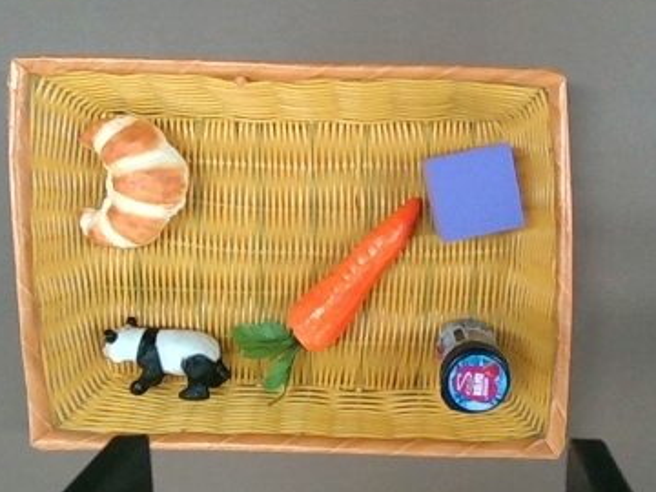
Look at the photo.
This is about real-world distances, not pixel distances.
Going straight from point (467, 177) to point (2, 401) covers 42.2 cm.
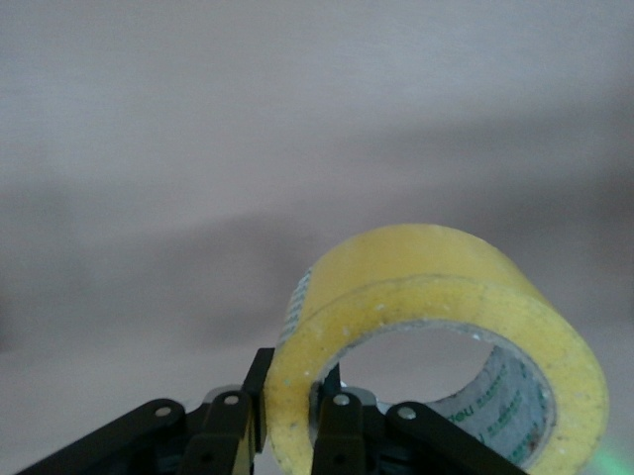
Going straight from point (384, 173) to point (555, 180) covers 17.5 cm.
